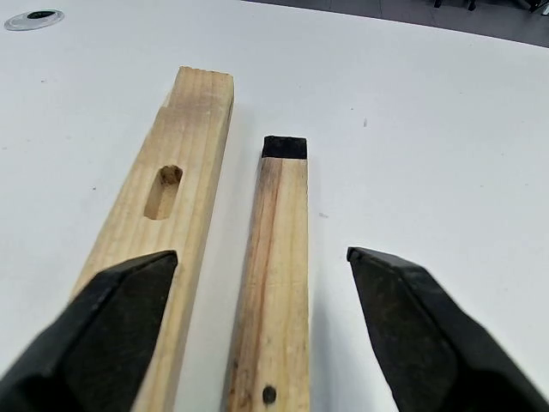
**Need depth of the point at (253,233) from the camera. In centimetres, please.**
Approximately 12.2 cm.

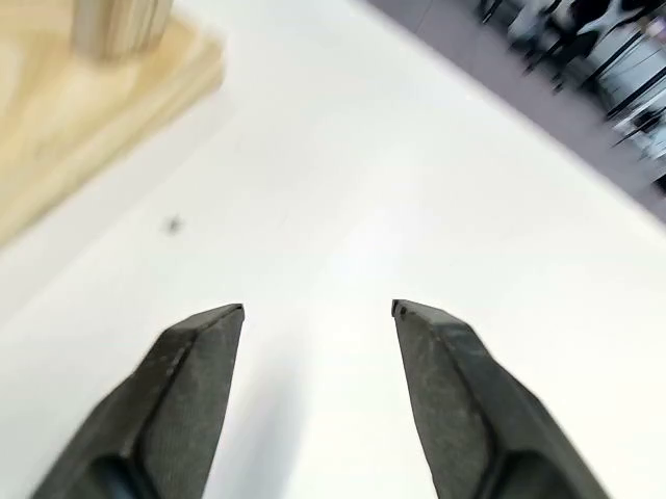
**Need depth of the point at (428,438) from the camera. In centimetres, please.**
Approximately 7.7 cm.

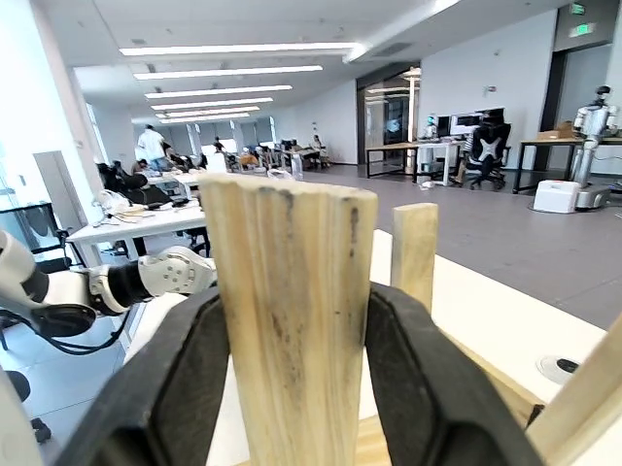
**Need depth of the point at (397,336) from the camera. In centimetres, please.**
Approximately 6.6 cm.

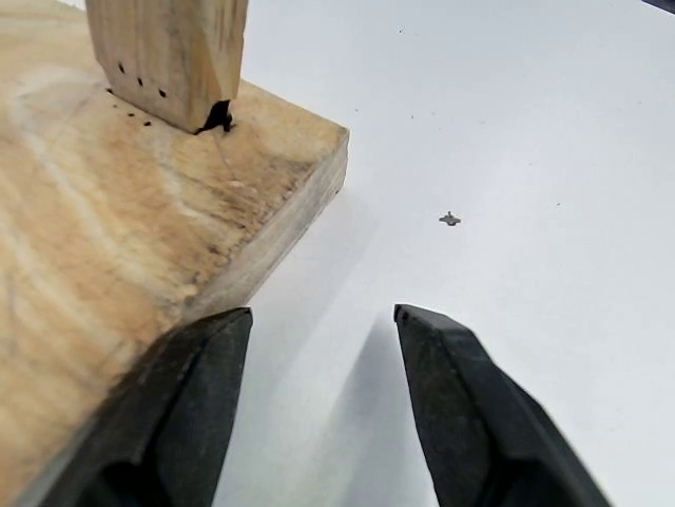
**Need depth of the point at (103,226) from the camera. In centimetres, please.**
Approximately 9.2 cm.

